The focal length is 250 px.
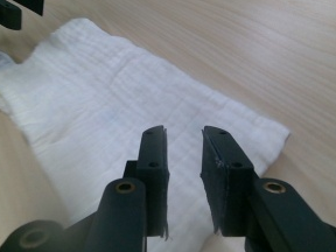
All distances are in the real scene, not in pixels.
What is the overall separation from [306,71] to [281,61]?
2.3cm

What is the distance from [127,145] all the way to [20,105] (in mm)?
135

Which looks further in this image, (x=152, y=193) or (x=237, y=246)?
(x=237, y=246)

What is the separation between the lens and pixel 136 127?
0.204m

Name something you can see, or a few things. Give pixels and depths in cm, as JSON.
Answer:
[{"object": "cloth", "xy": [102, 109], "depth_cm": 22.6}]

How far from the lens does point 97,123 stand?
215 mm

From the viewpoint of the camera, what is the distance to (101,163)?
188 millimetres

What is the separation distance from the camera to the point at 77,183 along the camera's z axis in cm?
18.1

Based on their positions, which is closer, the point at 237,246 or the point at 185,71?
the point at 237,246

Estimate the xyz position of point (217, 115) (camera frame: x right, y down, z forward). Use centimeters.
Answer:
(3.8, -0.8, 19.7)

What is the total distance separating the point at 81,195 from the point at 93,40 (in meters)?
0.201

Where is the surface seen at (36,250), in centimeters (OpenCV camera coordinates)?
(-2.8, 2.6, 5.2)

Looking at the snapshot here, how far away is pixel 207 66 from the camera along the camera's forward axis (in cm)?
23.6

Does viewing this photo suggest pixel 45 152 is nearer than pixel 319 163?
No

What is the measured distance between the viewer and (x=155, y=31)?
0.953 feet

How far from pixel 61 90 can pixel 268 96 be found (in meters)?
0.195

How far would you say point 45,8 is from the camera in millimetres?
394

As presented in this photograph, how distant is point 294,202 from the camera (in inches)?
2.52
